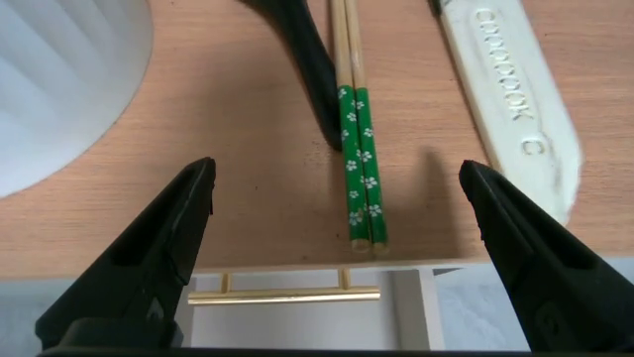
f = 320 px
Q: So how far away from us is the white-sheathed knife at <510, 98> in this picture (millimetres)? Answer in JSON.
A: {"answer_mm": 145}
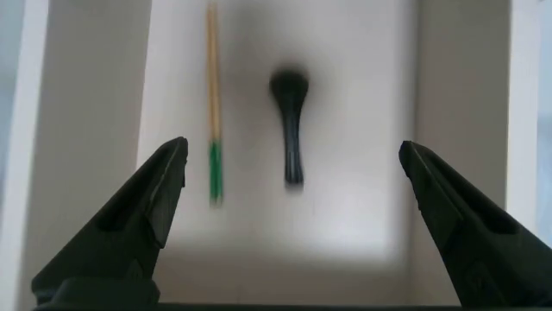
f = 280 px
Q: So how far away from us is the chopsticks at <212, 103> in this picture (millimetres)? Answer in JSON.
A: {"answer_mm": 299}
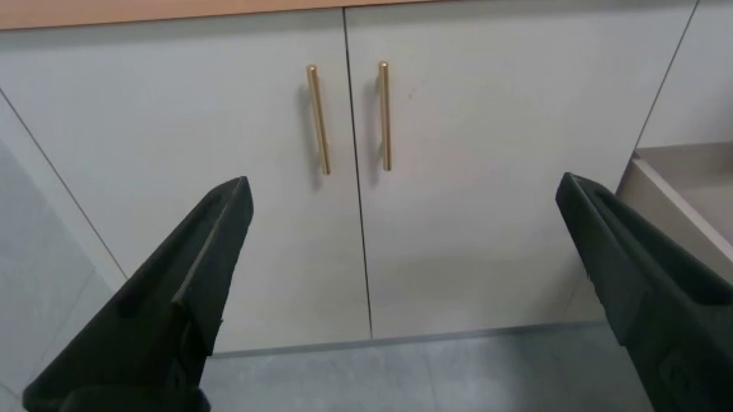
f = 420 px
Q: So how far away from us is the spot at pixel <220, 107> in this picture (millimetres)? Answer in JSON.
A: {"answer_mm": 508}
